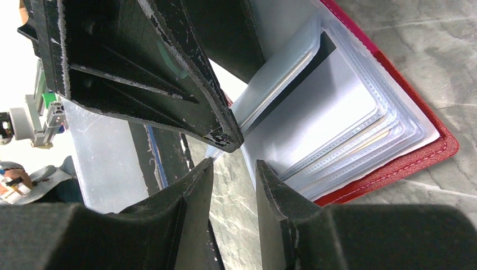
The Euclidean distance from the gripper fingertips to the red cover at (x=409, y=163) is 9 cm.
